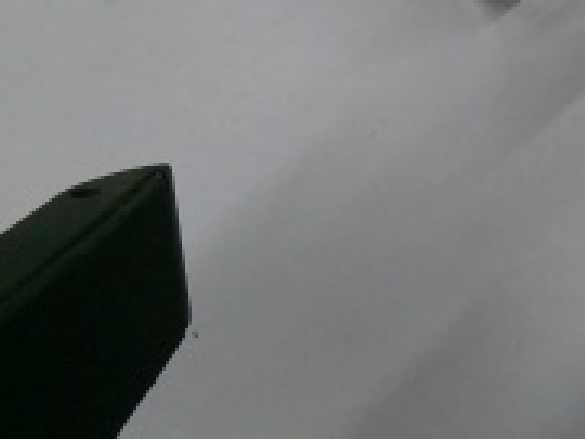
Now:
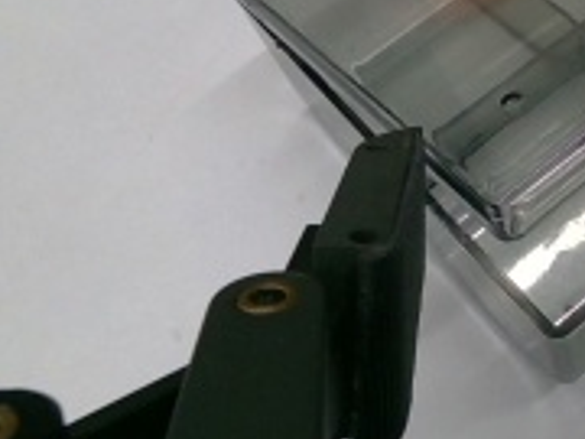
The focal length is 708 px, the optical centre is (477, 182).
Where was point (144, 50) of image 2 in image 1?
out of view
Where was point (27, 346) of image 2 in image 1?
out of view
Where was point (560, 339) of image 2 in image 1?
out of view
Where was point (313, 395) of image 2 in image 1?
on the gripper
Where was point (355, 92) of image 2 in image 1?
out of view
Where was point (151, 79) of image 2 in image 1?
out of view
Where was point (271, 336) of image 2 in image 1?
on the gripper
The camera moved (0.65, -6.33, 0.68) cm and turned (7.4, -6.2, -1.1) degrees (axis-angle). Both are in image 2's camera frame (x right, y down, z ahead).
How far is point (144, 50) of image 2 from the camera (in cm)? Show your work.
Match in image 1: out of view, so can't triangulate
Depth by eye ≈ 23.8 cm
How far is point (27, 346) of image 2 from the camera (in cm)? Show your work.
Match in image 1: out of view, so can't triangulate
Depth by eye ≈ 18.7 cm
